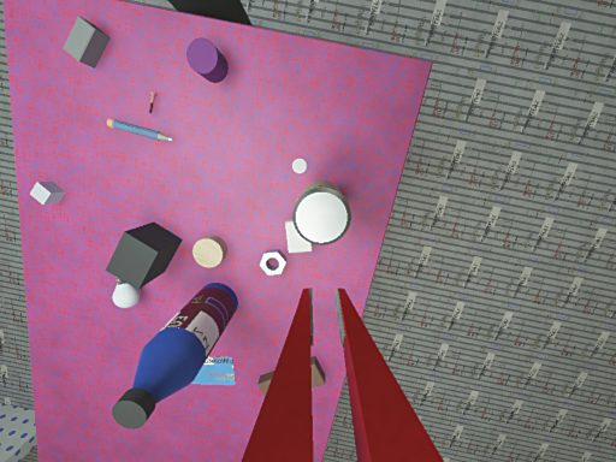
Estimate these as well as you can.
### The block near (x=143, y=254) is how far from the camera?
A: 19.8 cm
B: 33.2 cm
B

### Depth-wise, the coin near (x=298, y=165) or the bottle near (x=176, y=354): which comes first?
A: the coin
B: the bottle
B

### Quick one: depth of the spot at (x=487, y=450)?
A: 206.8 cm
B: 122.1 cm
B

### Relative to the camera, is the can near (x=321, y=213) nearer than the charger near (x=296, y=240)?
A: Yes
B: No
A

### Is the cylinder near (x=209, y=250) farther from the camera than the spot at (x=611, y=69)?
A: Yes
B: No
B

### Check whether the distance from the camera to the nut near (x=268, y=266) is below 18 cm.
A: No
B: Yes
A

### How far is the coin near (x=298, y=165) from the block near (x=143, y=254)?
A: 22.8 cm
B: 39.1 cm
A

